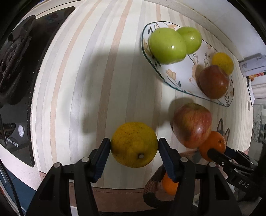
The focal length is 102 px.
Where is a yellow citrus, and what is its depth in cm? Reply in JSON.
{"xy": [134, 147], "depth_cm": 9.3}
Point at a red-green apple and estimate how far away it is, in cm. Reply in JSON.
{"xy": [191, 124], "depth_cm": 10.6}
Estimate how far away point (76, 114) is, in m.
0.134
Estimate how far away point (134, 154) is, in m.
0.091
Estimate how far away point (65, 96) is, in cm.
13.0
